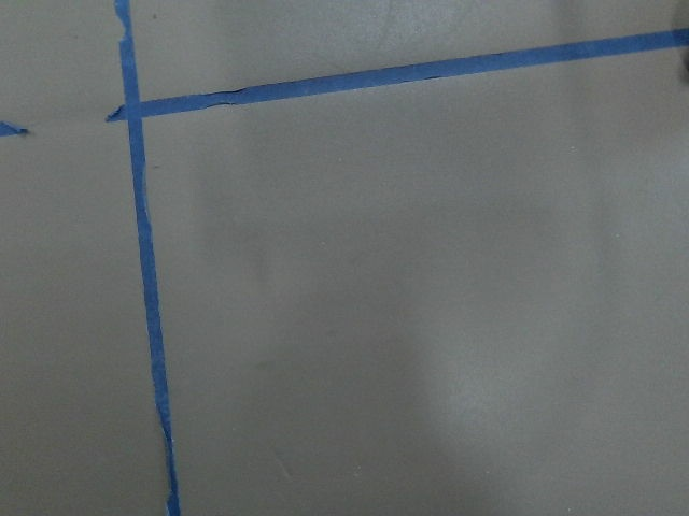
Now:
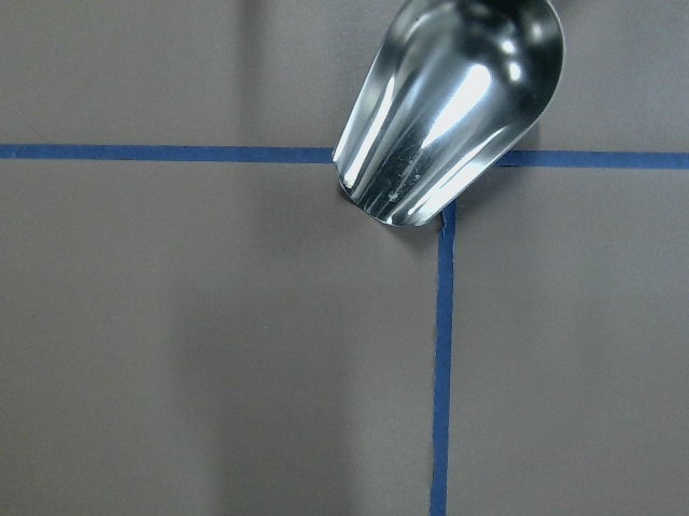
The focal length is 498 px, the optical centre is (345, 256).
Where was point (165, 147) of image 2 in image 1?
[475, 58]
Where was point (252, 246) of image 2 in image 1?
[588, 151]
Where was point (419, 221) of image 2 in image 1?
out of view
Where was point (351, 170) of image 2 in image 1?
out of view
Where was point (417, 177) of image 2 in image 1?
out of view
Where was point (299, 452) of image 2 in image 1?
[668, 363]
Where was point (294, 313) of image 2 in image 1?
[645, 216]
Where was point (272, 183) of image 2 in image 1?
[603, 78]
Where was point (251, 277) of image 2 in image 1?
[591, 185]
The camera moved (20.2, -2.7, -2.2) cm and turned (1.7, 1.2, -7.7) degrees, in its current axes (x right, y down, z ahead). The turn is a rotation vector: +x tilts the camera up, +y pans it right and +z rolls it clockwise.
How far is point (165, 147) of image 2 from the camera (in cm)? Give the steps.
In image 1: (475, 58)
Lens distortion: small
With the camera's turn undone = (475, 58) rotated by (-1.7, -1.2, 7.7) degrees = (487, 94)
Parallax in x = 487 − 165 = 322 px
Pixels from centre = 487 − 345 = 142 px
Depth = (focal length × move right − pixels from centre × move ahead) ÷ parallax = (498 × 20.2 − 142 × (-2.2)) ÷ 322 = (10059.6 − (-312.4)) ÷ 322 = 10372 ÷ 322 = 32.2 cm
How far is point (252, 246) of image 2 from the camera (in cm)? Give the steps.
In image 1: (588, 151)
Lens distortion: small
With the camera's turn undone = (588, 151) rotated by (-1.7, -1.2, 7.7) degrees = (585, 200)
Parallax in x = 585 − 252 = 333 px
Pixels from centre = 585 − 345 = 240 px
Depth = (focal length × move right − pixels from centre × move ahead) ÷ parallax = (498 × 20.2 − 240 × (-2.2)) ÷ 333 = (10059.6 − (-528)) ÷ 333 = 10587.6 ÷ 333 = 31.8 cm
